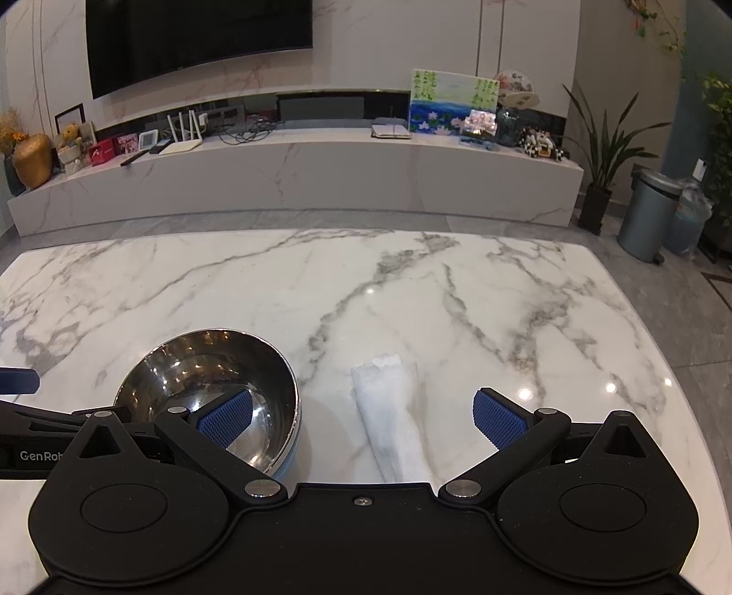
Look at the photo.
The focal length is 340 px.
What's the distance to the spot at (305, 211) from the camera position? 1.42 metres
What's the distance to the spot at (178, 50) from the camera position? 1.03 metres
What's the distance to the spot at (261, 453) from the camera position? 0.19 metres
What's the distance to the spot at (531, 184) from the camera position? 1.28 metres
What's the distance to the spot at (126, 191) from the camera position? 1.32 metres
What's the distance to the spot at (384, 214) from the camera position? 1.39 metres
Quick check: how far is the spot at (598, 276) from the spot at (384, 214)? 1.07 metres
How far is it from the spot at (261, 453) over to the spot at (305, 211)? 1.34 metres
